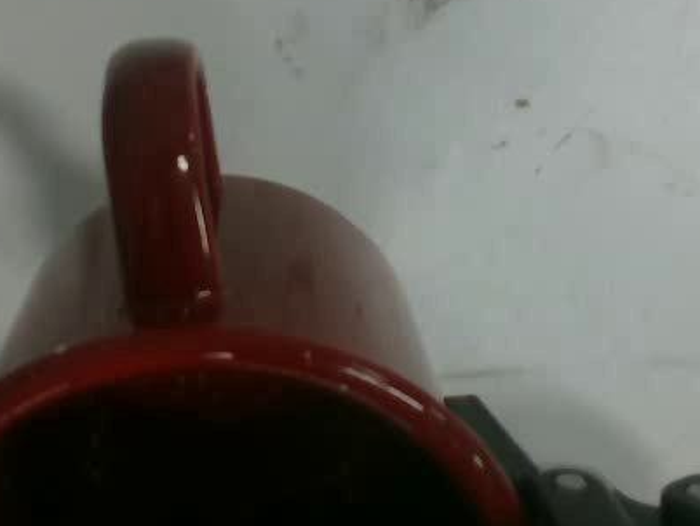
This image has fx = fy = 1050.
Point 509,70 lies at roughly 264 mm from the camera.
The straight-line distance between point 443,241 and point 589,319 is 44 mm.
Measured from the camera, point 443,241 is 271 mm away.
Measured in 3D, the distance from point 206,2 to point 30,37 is 43 mm.
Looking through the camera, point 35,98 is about 252 mm away.
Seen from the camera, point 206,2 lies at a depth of 252 mm.
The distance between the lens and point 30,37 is 249 mm.
